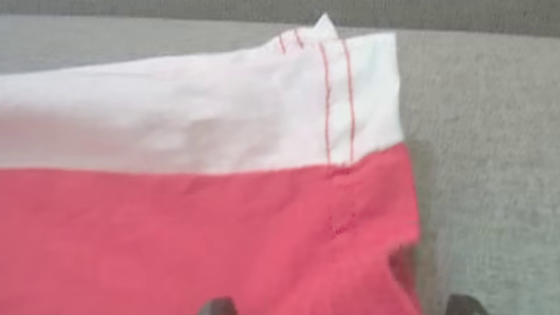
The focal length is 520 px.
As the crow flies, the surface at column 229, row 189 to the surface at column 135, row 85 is 4.8 centimetres.
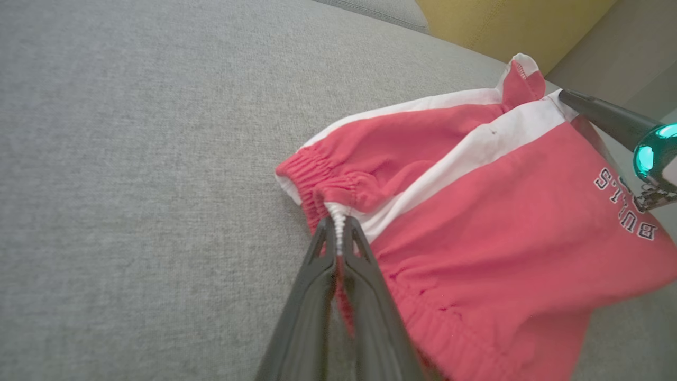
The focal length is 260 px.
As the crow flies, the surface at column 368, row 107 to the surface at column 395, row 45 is 13.8 centimetres.
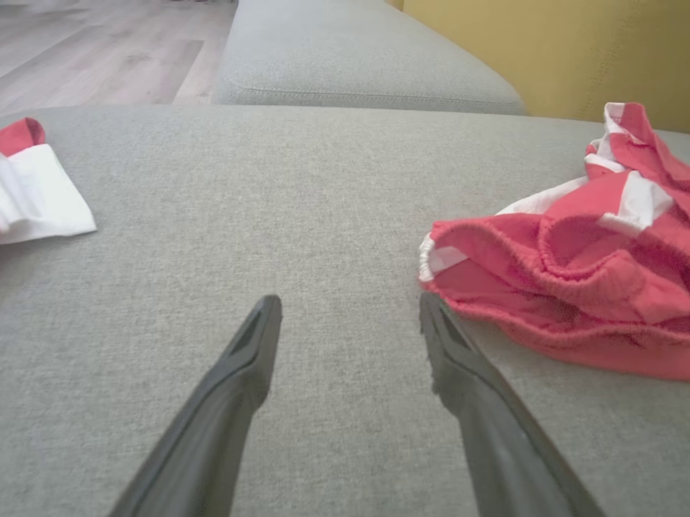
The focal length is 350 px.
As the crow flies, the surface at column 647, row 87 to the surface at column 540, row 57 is 18.9 centimetres.
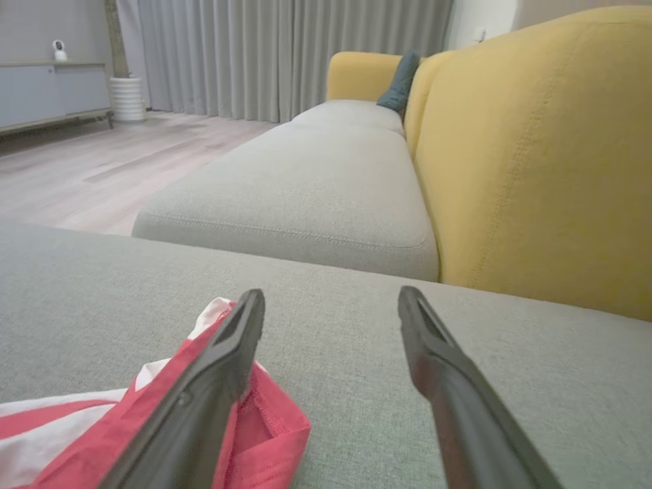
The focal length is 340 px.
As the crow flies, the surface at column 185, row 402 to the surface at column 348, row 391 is 17.8 centimetres.
